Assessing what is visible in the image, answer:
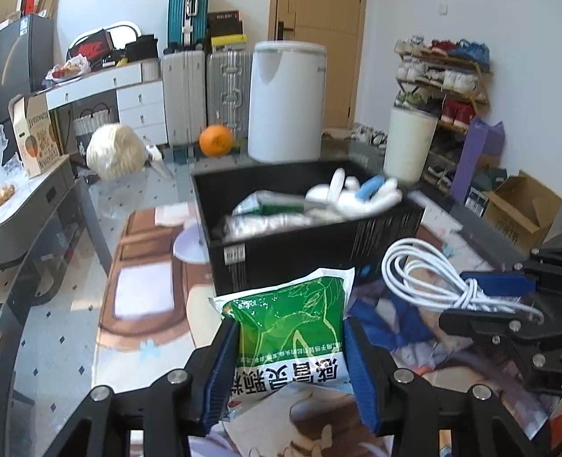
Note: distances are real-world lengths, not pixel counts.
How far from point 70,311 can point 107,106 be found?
2033mm

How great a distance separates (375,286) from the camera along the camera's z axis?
9.10 inches

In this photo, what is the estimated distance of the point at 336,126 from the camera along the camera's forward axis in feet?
8.725

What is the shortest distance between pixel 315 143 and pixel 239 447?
0.491 metres

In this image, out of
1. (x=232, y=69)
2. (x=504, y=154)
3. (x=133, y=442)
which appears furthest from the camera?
(x=232, y=69)

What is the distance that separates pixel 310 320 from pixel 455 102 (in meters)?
1.713

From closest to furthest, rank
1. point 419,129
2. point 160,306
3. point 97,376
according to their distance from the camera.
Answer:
point 97,376 < point 160,306 < point 419,129

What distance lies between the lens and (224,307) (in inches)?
5.07

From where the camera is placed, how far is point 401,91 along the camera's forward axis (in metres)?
1.649

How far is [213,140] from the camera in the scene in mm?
469

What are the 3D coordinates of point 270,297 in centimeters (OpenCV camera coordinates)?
(-0.5, 3.3, 12.7)

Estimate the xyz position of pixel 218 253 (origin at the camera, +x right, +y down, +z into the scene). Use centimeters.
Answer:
(-3.7, 1.4, 15.6)

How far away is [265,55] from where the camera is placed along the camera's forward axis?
389 millimetres

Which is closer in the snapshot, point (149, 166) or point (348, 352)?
point (348, 352)

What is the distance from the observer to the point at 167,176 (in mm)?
433

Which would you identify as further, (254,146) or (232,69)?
(232,69)

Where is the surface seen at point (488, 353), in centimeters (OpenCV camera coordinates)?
(17.6, 10.1, 16.2)

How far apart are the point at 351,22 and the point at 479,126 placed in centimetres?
176.0

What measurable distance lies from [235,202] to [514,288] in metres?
0.255

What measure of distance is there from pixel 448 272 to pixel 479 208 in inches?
55.60

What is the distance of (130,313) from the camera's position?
19.2cm

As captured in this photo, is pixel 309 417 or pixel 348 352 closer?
pixel 348 352

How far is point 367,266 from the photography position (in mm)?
218
